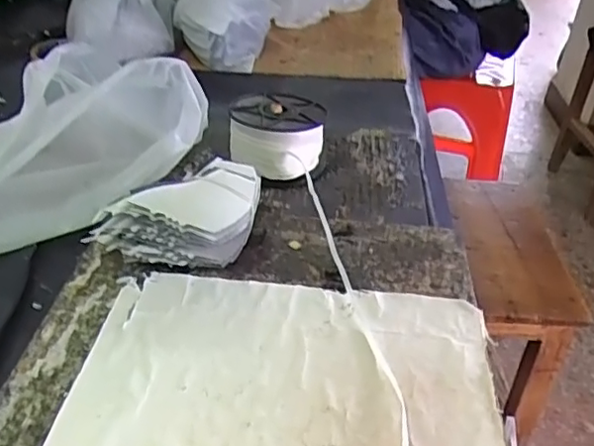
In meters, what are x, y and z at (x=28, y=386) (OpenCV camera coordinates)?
(-0.161, 0.097, 0.363)

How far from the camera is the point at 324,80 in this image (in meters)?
0.831

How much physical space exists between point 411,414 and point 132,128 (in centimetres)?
35.6

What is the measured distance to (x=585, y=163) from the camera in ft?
6.968

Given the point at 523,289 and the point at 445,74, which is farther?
the point at 445,74

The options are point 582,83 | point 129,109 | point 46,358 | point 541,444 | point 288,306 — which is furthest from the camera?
point 582,83

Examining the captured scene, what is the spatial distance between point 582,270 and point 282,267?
1.459 meters

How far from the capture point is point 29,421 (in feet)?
1.128

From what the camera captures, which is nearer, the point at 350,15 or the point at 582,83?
the point at 350,15

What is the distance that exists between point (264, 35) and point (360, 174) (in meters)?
0.386

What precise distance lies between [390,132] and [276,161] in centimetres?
17.2

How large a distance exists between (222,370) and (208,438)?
0.049 metres

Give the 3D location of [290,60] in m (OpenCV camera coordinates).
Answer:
(-0.009, -0.238, 0.891)

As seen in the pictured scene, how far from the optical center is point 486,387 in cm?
38.0

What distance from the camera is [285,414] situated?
1.165ft

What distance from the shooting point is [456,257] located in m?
0.483

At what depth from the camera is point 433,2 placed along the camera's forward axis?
1.336 metres

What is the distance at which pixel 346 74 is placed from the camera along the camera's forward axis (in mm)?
852

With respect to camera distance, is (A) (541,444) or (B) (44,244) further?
(A) (541,444)

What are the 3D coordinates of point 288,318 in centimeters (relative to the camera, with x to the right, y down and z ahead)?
(-0.6, 6.5, 41.1)

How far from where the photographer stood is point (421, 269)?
0.473 meters

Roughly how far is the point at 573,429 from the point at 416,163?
91.2 centimetres

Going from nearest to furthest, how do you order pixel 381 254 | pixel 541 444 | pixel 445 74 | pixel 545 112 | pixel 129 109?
pixel 381 254 < pixel 129 109 < pixel 541 444 < pixel 445 74 < pixel 545 112
